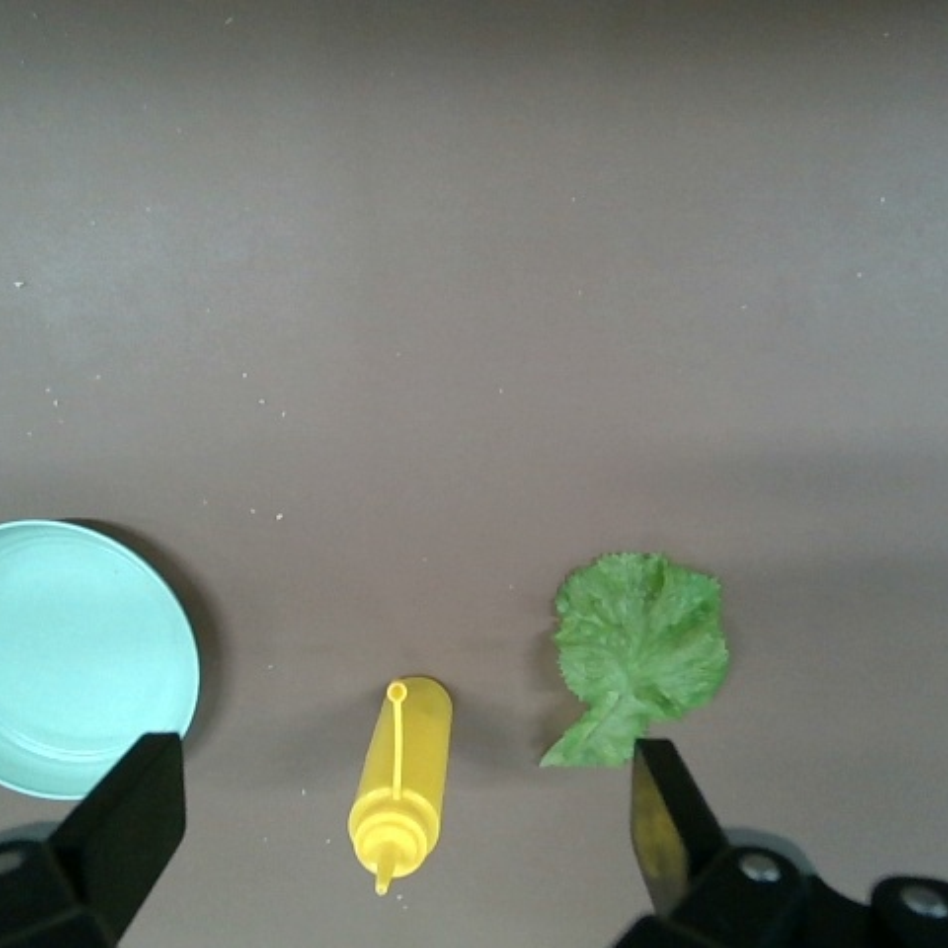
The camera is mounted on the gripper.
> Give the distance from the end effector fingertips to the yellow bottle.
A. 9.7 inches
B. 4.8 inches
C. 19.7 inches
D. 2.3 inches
A
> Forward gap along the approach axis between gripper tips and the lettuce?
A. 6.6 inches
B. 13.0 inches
B
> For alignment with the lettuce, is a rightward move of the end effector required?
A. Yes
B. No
A
